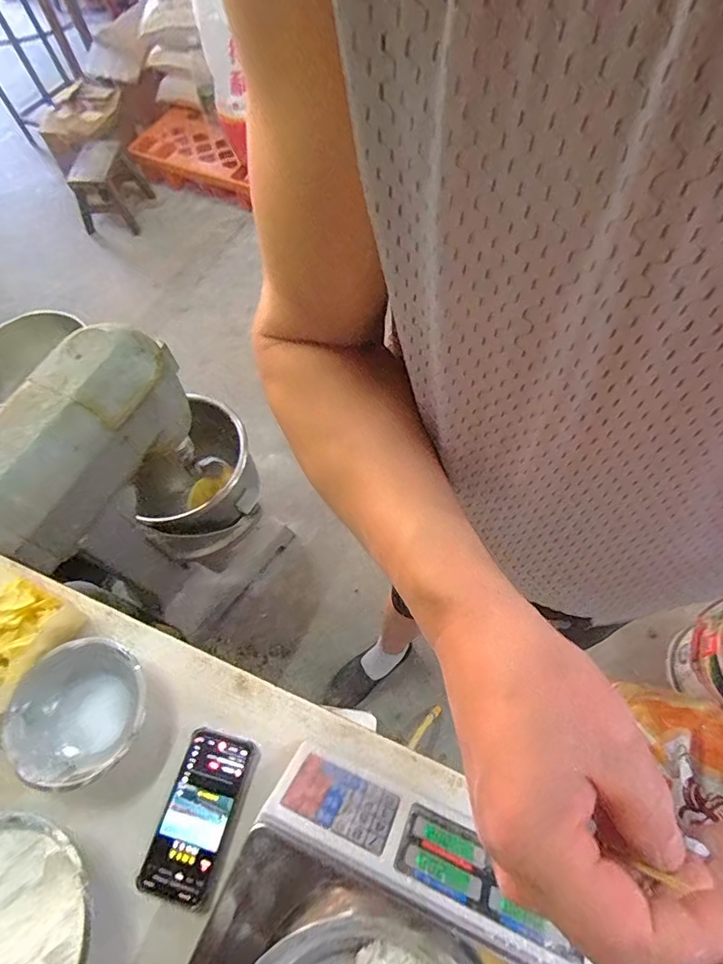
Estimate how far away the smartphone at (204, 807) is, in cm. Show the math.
Edge pixels: (227, 735), (169, 902)
Real size parallel to the image plane ≈ 20.0 cm
Apparent size = √((227 − 169)² + (902 − 735)²) = 177 px
Focal length ≈ 510 px
Depth = focal length × real size / apparent size = 510 × 20.0 / 177 = 57.6 cm
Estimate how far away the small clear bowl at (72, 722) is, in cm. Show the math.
Edge pixels: (72, 640), (72, 789)
Real size parallel to the image plane ≈ 17.8 cm
Apparent size = 789 − 640 = 149 px
Depth = focal length × real size / apparent size = 510 × 17.8 / 149 = 60.9 cm
